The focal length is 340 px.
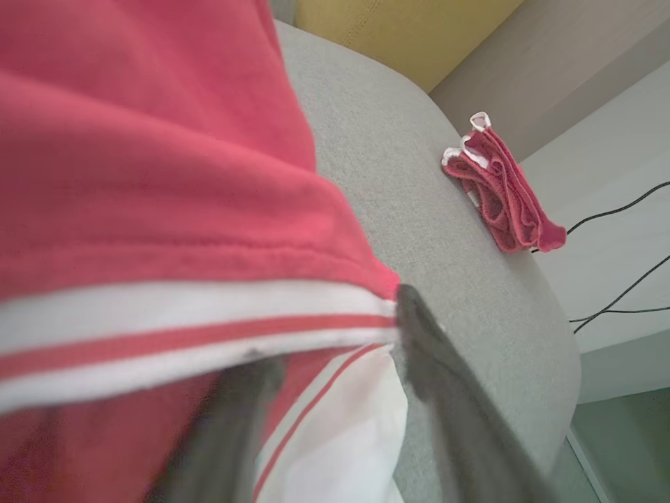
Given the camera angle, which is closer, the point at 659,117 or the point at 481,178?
the point at 481,178

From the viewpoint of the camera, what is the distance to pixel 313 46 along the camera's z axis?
0.322 m

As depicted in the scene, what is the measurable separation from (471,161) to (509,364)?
0.627ft

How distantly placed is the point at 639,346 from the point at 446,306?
748 mm

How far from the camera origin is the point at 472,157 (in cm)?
33.1

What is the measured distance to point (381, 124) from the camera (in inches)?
12.28

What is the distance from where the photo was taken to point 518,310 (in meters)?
0.321

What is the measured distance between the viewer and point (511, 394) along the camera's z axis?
252mm

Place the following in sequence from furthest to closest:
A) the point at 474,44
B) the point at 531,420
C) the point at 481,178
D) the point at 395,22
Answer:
the point at 474,44, the point at 395,22, the point at 481,178, the point at 531,420

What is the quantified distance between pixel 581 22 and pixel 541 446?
66.0cm

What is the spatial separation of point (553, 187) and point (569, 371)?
0.576 meters

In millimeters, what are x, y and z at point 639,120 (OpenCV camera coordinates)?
(629, -272, 675)

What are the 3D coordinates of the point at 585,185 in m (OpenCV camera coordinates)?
(0.568, -0.151, 0.754)

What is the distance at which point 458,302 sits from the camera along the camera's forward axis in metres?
0.249

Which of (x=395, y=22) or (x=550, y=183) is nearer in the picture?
(x=395, y=22)

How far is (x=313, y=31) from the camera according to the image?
0.539m

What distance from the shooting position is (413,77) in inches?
25.18
